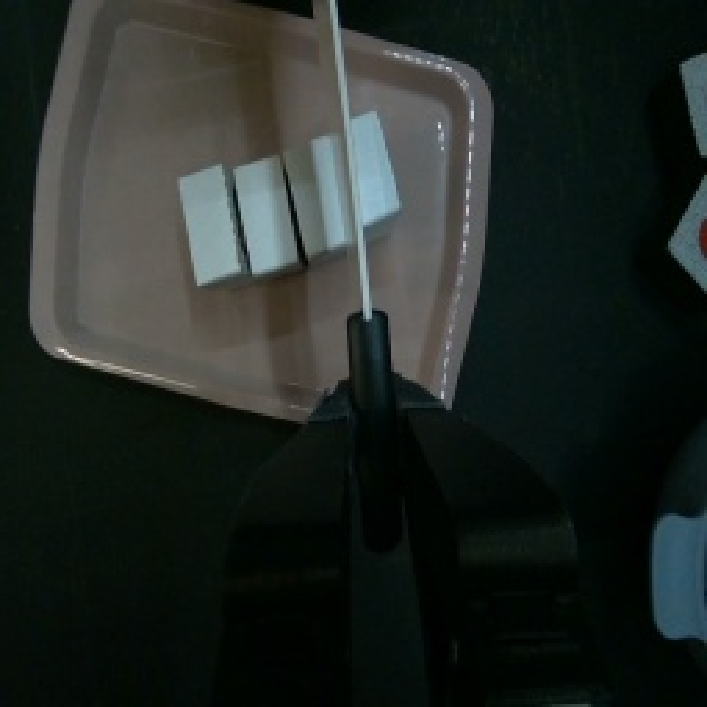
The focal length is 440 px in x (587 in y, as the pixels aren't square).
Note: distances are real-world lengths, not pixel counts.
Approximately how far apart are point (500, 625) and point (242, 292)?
0.580 feet

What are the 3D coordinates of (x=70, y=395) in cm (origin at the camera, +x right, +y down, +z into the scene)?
(-14.2, 1.6, 21.6)

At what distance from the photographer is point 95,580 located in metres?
0.216

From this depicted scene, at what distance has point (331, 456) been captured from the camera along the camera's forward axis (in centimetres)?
9.6

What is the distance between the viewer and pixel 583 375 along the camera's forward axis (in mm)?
223

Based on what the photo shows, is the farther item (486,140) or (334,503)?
(486,140)

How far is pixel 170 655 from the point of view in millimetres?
216

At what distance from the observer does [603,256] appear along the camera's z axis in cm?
22.5

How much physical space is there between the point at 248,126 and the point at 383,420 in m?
0.153

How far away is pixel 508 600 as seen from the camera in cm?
7.2

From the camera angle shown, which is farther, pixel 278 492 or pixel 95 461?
pixel 95 461

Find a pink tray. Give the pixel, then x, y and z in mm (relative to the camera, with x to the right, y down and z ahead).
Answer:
(109,262), at (-121, -34, 215)

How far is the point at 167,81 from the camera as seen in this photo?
216 mm

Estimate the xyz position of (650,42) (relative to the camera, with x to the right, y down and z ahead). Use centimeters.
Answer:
(15.4, -12.1, 22.7)

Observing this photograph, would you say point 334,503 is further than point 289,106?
No

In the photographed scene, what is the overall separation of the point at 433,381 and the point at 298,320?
0.233ft

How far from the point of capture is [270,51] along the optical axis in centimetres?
21.7

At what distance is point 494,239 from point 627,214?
0.232ft
